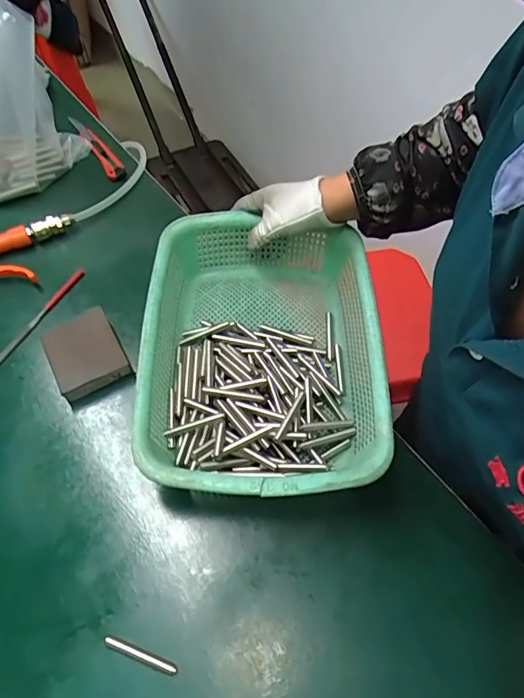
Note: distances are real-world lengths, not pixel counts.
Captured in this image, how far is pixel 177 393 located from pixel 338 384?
0.17m

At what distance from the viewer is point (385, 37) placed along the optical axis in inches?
58.33

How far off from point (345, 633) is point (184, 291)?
14.39 inches

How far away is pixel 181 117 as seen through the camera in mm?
2053

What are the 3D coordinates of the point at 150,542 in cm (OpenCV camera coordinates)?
(-9.7, 16.7, 40.5)

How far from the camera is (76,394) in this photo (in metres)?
0.46

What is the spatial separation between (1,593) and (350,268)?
17.25 inches

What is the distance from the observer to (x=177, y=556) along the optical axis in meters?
0.40

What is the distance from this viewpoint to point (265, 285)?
1.762ft

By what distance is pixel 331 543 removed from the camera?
41.2 cm

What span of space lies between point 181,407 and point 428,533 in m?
0.25

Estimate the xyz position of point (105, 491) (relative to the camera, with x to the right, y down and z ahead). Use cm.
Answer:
(-14.2, 12.9, 42.5)

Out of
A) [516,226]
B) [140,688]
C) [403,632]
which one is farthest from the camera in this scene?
[403,632]

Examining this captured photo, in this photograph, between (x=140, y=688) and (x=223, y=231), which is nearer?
(x=140, y=688)

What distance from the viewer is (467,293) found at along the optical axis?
0.29m

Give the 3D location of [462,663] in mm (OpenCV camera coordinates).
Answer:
(162, 254, 380)

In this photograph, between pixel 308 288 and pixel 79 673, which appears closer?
pixel 79 673

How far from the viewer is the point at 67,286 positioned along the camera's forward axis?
0.54m

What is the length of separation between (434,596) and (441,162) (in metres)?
0.38

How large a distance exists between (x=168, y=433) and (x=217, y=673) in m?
0.19

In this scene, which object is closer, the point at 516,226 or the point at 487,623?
the point at 516,226

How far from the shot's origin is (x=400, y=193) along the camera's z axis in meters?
0.44

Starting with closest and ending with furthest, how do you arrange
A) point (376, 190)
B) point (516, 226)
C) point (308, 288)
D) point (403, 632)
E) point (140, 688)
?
point (516, 226)
point (140, 688)
point (403, 632)
point (376, 190)
point (308, 288)
